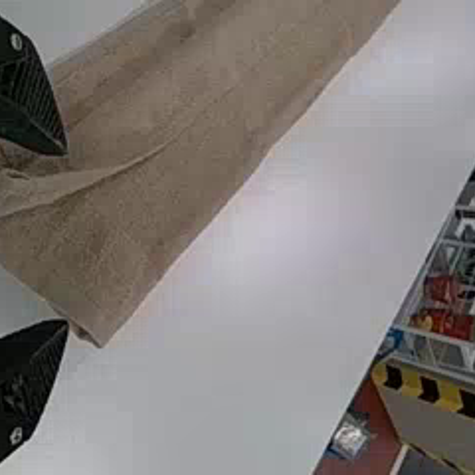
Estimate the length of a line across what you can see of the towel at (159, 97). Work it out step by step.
Real size ≈ 15.7 cm
Edges: (93, 40), (249, 175)
Size in pixels = √((249 − 93)² + (175 − 40)²) = 206 px
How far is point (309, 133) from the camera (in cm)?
44.8
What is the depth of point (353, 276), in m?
0.539
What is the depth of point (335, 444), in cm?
201.9
